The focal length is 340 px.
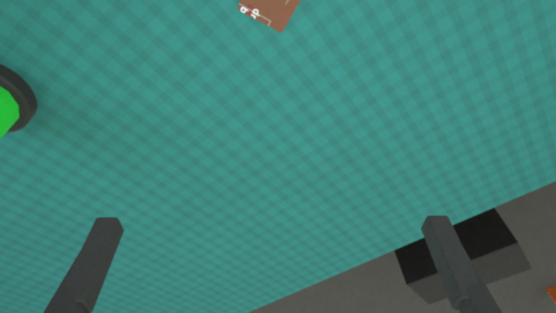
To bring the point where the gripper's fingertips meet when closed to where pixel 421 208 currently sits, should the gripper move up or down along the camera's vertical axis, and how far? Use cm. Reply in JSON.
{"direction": "down", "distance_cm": 6.7}

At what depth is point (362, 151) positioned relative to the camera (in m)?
0.496

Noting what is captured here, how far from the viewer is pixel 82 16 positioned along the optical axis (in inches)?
13.84

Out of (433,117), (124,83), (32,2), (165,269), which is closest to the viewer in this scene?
(32,2)

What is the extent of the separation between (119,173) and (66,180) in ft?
0.261

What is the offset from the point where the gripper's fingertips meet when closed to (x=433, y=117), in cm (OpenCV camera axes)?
(21.1, -7.4, 34.8)

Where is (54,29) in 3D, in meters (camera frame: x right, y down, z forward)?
(-0.234, -0.133, 0.358)

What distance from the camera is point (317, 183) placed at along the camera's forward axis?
53.3 cm

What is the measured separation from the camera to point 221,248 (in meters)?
0.633

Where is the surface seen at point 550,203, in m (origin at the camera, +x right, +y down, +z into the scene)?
(1.556, 0.271, 1.956)

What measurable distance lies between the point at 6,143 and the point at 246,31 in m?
0.354

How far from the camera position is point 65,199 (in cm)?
52.6

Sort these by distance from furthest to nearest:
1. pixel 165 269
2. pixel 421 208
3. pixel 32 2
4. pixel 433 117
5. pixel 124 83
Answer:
pixel 165 269 → pixel 421 208 → pixel 433 117 → pixel 124 83 → pixel 32 2

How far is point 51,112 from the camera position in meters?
0.424

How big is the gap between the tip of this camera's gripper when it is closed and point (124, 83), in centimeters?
35.8

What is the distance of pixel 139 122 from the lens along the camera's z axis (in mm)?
441

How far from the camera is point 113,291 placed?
714mm

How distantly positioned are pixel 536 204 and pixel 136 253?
218.5 centimetres

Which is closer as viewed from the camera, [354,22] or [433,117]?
[354,22]

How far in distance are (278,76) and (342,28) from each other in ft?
0.297

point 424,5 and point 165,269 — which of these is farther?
point 165,269

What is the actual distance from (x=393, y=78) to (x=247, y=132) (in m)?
0.198

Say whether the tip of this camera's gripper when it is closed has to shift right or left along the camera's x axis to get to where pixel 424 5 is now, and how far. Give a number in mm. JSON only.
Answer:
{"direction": "right", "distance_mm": 157}

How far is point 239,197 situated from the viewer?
54.6 centimetres

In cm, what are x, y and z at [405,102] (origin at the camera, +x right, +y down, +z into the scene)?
(16.5, -7.0, 44.3)

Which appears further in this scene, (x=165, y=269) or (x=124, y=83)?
(x=165, y=269)

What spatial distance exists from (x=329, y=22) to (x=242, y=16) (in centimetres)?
9.3
